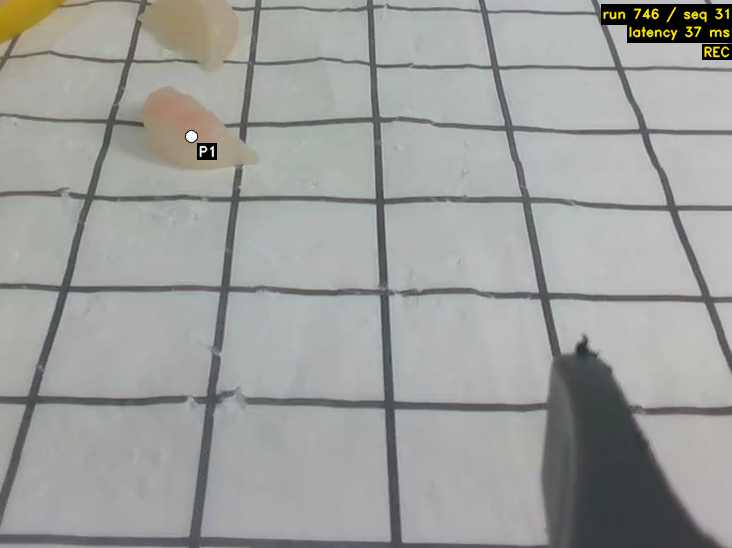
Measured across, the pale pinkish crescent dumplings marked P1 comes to 0.02 metres.
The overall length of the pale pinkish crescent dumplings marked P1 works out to 0.04 metres.
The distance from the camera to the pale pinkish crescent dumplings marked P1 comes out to 0.31 metres.
